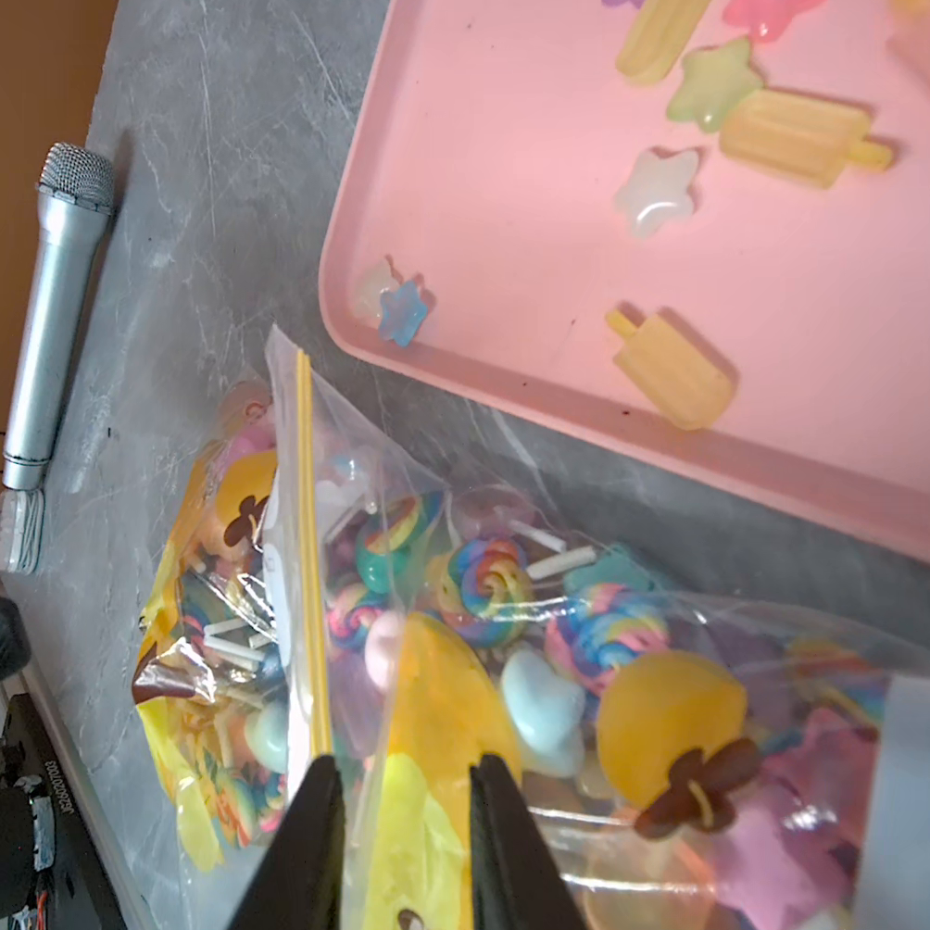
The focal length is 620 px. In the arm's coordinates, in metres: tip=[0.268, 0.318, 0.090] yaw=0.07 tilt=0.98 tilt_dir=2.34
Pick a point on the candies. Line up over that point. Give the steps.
Candies: pixel (489, 579)
Spot straight below the gripper: (556, 742)
Error right in the image ≈ -0.022 m
Error up in the image ≈ 0.030 m
Image right, in the arm's axes = (cos(yaw), sin(yaw)) = (cos(0.07), sin(0.07)) = (0.998, 0.070)
Image up, in the arm's axes = (-sin(yaw), cos(yaw)) = (-0.070, 0.998)
Move = error right × image right + error up × image up = -0.022 × (0.998, 0.070) + 0.030 × (-0.070, 0.998) = (-0.024, 0.028) m
New position = tip + move = (0.268, 0.318) + (-0.024, 0.028) = (0.244, 0.346) m
Length of the move = √((-0.024)² + 0.028²) = 0.037 m
Lined up before moving (within 0.02 m)? 0.037 ≥ 0.02, so no
